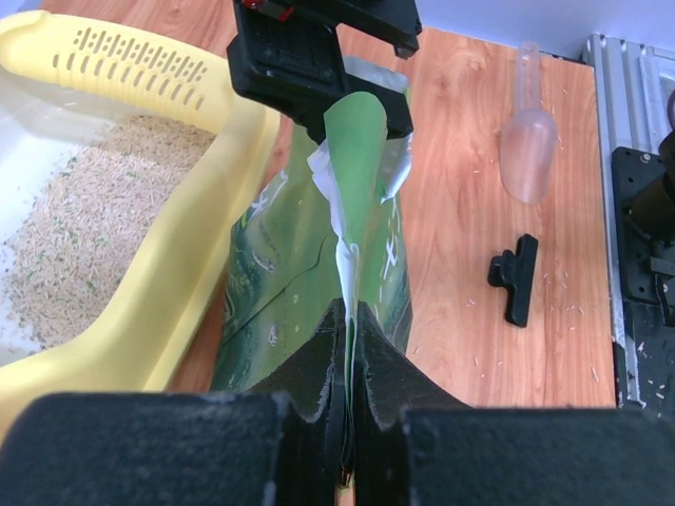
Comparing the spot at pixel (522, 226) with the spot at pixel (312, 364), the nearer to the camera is the spot at pixel (312, 364).
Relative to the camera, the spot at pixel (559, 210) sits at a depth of 50 cm.
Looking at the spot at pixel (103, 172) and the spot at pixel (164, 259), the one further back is the spot at pixel (103, 172).
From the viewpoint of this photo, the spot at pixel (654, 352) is 43 cm away.
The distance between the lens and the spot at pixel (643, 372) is 42 cm.
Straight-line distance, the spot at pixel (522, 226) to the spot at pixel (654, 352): 18 cm.
